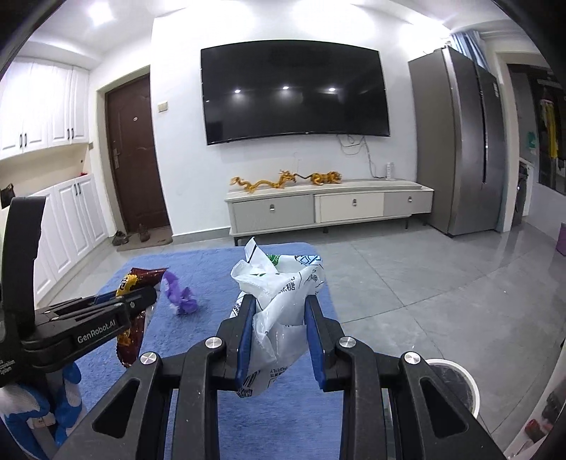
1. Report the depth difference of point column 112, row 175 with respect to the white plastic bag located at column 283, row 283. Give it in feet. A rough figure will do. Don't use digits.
six feet
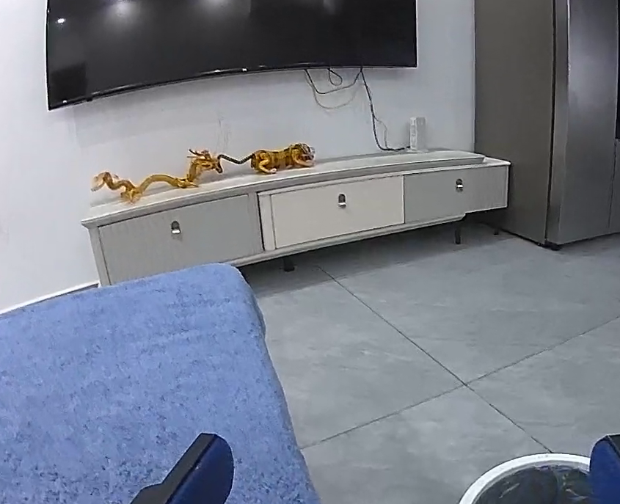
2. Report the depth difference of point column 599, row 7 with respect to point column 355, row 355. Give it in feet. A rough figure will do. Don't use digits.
one foot
